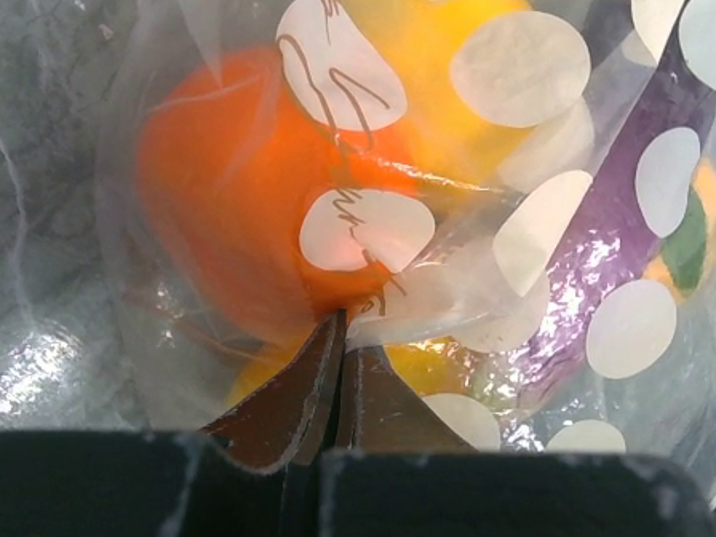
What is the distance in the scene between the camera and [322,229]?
0.143m

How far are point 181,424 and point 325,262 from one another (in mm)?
92

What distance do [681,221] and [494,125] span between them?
0.216ft

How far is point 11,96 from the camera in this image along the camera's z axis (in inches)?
6.39

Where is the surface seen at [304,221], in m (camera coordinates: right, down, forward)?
(-0.012, -0.011, 0.143)

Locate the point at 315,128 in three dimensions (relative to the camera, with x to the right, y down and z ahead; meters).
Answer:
(-0.010, -0.032, 0.142)

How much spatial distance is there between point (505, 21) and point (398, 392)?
0.316ft

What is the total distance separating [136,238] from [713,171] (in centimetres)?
16.7

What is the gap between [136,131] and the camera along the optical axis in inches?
6.82

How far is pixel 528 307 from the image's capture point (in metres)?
0.153

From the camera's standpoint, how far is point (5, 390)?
0.180 meters

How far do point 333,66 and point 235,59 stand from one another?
1.13 inches

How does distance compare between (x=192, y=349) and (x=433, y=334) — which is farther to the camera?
(x=192, y=349)

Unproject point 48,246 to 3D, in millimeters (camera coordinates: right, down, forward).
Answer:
(-86, -6, 176)

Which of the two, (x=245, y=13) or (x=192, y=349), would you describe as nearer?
(x=245, y=13)

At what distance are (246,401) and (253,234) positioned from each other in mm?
61

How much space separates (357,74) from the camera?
0.468 feet

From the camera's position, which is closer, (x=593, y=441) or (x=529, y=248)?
(x=529, y=248)

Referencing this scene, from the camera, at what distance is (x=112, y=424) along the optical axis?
19.9 centimetres

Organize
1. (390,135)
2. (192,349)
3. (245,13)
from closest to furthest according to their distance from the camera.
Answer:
(390,135) → (245,13) → (192,349)

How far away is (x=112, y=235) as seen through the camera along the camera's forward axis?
0.184m

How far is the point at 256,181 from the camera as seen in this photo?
14.5 cm

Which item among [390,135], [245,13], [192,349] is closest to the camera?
[390,135]
